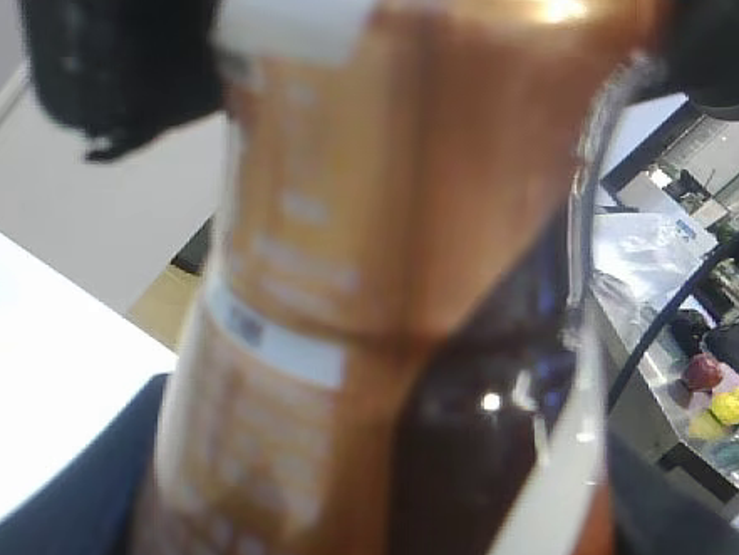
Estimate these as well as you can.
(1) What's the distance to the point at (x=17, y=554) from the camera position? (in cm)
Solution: That's 7.5cm.
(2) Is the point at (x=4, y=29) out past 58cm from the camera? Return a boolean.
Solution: True
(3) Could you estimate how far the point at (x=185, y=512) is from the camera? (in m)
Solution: Around 0.069m.
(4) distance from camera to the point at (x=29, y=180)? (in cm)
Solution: 140.5cm, roughly.
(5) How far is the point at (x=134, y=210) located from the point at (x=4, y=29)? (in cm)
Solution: The distance is about 37.7cm.
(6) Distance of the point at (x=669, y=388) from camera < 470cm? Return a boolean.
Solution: True
